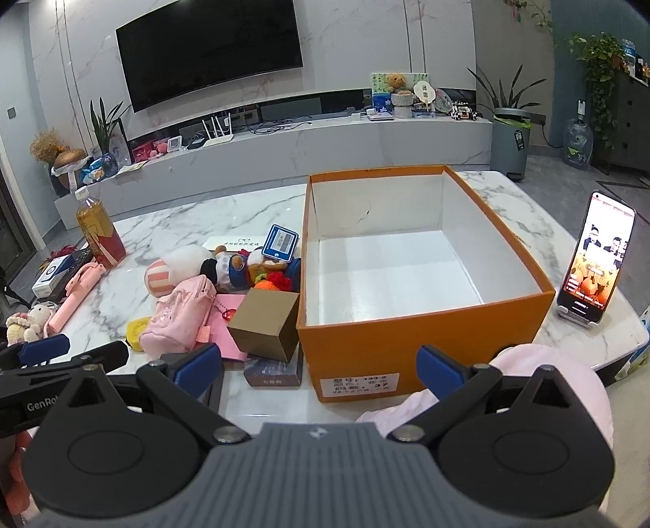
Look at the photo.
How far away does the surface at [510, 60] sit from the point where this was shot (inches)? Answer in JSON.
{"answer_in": 57.0}
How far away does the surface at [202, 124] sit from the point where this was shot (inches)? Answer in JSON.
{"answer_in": 71.5}
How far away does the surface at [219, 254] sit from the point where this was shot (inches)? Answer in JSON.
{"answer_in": 16.4}
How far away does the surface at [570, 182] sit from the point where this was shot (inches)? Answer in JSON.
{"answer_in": 60.0}
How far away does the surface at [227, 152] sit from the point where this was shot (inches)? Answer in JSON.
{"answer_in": 68.4}
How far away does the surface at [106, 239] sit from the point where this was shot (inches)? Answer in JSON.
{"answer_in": 20.3}
